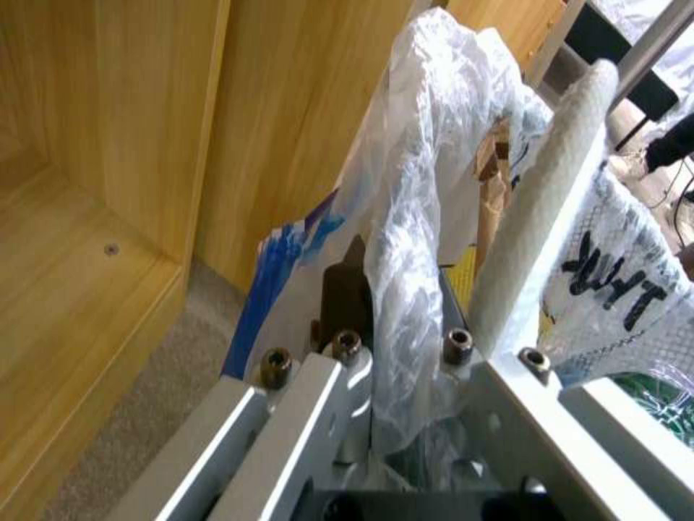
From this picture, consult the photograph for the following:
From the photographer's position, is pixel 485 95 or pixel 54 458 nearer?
pixel 485 95

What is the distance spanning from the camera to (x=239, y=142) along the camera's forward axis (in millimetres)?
424

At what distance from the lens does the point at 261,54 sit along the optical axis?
36.6 cm

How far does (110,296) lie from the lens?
395 mm

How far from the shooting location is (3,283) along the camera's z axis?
0.356 metres

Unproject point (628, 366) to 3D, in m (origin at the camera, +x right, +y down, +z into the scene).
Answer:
(0.171, 0.048, 0.211)

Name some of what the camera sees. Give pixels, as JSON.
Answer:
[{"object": "bag", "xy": [412, 217]}]

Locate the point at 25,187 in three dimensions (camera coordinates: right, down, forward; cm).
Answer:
(-37.7, -6.4, 40.8)

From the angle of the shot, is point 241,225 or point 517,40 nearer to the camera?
point 241,225

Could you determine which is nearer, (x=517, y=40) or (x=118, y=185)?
(x=118, y=185)

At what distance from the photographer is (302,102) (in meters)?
0.375

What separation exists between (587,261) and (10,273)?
51.9 centimetres

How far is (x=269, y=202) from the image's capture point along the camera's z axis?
0.455 m

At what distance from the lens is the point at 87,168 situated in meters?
0.416

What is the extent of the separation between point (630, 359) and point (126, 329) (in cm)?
45.3

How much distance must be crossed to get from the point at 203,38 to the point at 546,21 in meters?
0.855

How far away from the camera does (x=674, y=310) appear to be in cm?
19.9

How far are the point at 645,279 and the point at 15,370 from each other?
0.507 metres
